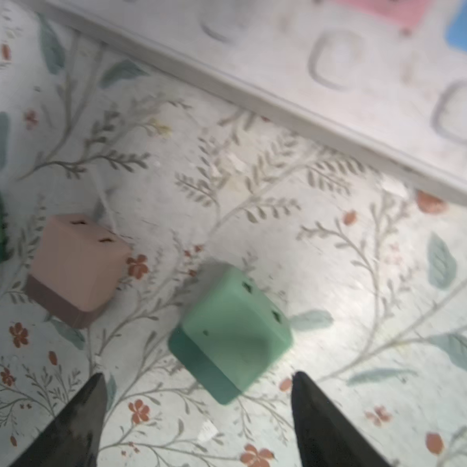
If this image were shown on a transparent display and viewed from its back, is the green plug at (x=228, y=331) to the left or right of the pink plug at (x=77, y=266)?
left
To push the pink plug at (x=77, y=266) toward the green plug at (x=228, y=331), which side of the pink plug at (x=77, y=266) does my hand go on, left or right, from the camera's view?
left
